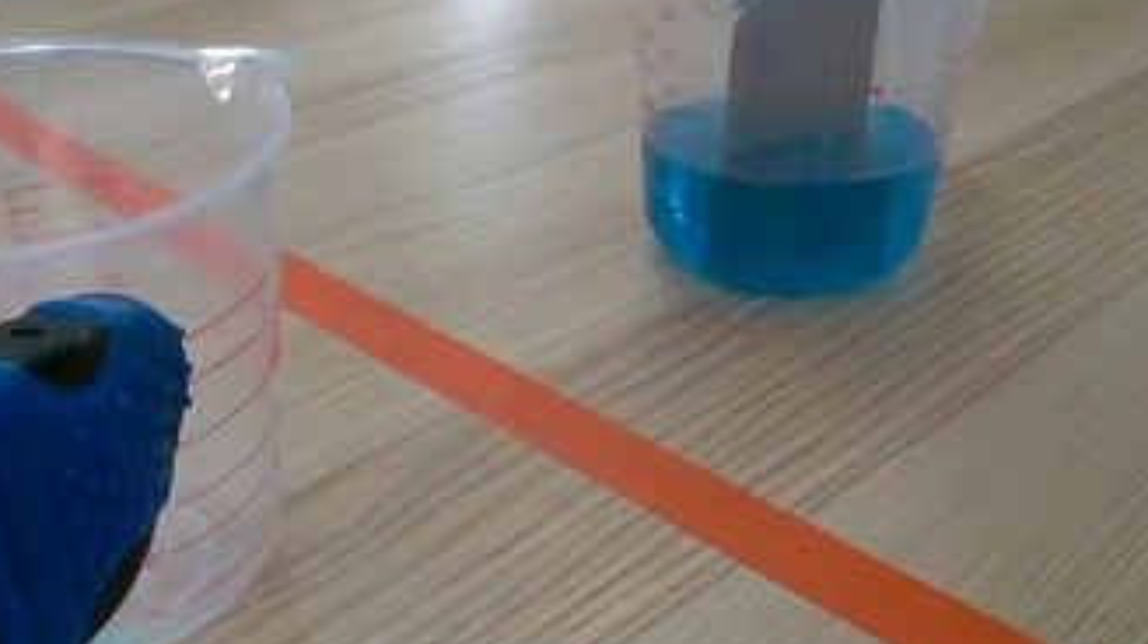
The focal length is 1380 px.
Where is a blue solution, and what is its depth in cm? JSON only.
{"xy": [817, 215], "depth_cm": 34.5}
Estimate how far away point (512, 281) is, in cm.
36.4
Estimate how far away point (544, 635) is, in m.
0.244
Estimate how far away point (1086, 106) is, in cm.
49.2
